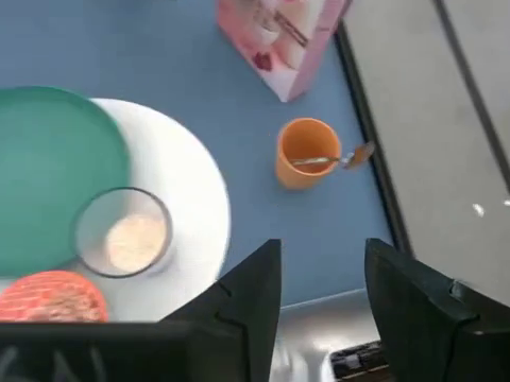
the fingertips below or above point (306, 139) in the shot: below
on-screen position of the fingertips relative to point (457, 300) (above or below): above
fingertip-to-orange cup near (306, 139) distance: 35.8 centimetres
